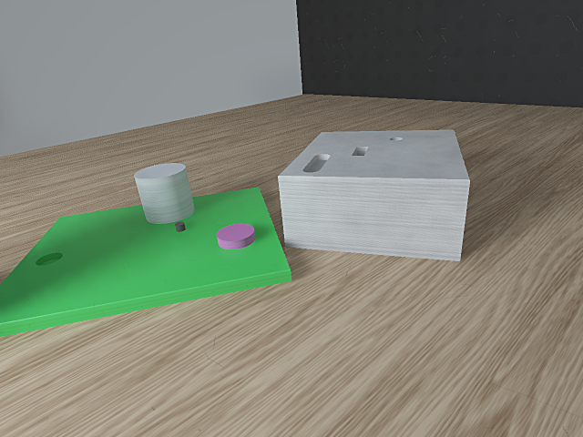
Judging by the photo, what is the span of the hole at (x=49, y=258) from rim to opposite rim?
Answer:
2 centimeters
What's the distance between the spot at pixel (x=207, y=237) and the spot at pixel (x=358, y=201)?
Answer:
13 centimeters
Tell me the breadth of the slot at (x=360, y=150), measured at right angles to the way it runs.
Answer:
1 centimeter
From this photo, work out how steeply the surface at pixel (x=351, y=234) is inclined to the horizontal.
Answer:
90 deg
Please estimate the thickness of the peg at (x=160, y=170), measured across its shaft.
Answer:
5 centimeters
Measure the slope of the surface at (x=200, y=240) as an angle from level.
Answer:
0 deg
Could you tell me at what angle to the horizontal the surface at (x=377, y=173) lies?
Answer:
1 deg
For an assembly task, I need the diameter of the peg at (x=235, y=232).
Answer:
3 centimeters
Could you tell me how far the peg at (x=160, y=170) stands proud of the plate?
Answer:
4 centimeters
